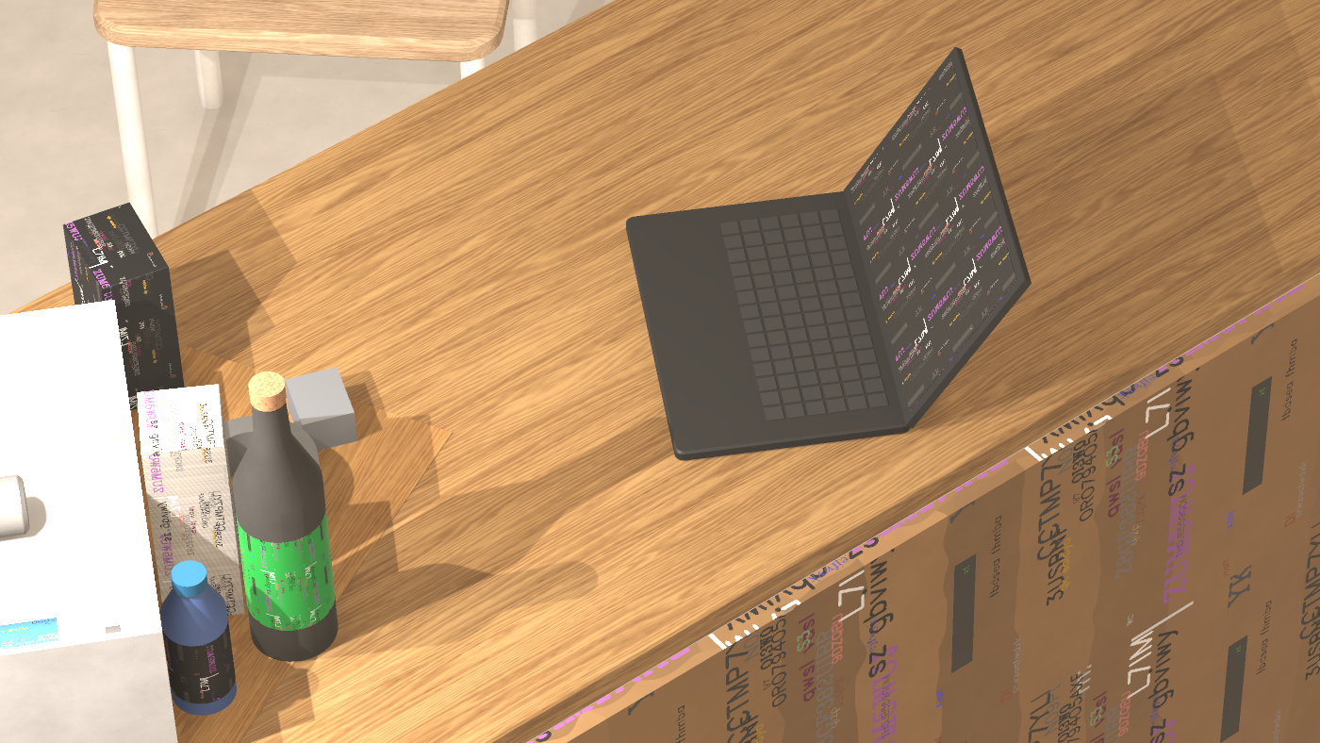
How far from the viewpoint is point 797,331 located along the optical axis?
4443mm

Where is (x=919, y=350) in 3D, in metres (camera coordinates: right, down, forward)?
(0.234, -0.019, 4.372)

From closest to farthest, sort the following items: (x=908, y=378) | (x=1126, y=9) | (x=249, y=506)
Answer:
(x=249, y=506) < (x=908, y=378) < (x=1126, y=9)

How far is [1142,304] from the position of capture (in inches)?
176.26

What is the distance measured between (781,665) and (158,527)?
54.4 centimetres

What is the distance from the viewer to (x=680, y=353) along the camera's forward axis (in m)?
4.43

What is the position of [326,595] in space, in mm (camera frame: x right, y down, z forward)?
(-285, 192, 4157)

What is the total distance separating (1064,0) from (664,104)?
42.0 cm

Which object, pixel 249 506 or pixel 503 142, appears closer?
pixel 249 506

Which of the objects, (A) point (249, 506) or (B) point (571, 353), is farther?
(B) point (571, 353)

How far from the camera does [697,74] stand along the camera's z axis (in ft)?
15.48

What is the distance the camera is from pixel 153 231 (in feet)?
17.62

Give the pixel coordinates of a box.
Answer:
(190, 487)

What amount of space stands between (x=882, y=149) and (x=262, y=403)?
31.26 inches

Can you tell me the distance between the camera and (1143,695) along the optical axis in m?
4.51

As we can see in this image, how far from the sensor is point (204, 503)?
4.12m

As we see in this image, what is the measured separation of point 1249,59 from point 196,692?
1270 millimetres

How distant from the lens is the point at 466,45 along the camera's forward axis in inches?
201.61
